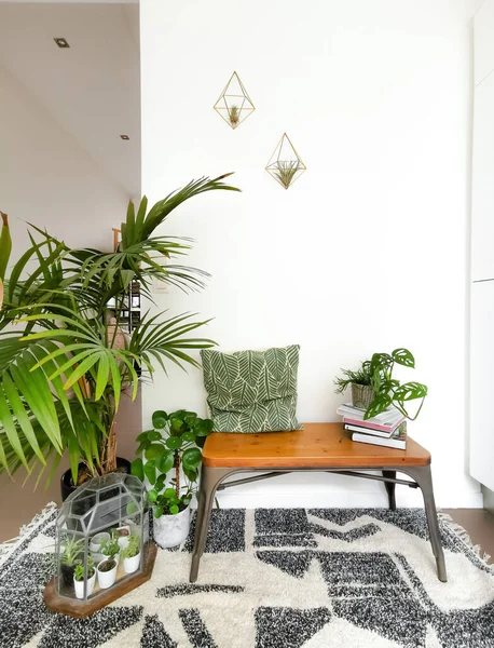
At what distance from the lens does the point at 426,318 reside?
1827 millimetres

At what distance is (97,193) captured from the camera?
5312 mm

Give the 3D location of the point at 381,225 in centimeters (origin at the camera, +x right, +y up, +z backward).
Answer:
(68, 50, -182)

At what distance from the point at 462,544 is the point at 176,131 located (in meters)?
2.28

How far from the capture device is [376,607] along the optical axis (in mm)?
1184

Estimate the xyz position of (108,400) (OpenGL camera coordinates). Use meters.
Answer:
(-0.54, -0.29, -1.39)

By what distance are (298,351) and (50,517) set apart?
1407 mm

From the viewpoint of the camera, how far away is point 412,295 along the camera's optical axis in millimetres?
1826

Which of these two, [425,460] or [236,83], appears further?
[236,83]

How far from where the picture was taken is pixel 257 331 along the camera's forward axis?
1825 millimetres

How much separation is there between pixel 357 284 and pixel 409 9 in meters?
1.37

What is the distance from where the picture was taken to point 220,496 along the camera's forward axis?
1.82 m

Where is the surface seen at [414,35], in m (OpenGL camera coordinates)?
(0.83, 1.42, -1.78)

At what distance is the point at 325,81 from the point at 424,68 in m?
0.50

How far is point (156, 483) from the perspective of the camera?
1.51 m

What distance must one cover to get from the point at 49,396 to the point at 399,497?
174 centimetres

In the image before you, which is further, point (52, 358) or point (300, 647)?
point (300, 647)

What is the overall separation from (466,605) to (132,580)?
1134 millimetres

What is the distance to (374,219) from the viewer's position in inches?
71.5

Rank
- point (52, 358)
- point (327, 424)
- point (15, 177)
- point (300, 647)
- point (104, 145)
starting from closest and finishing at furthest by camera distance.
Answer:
point (52, 358) → point (300, 647) → point (327, 424) → point (15, 177) → point (104, 145)

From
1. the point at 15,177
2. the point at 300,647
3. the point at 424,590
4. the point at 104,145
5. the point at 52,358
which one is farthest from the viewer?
the point at 104,145

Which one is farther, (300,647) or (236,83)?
(236,83)

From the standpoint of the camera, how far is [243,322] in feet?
5.98
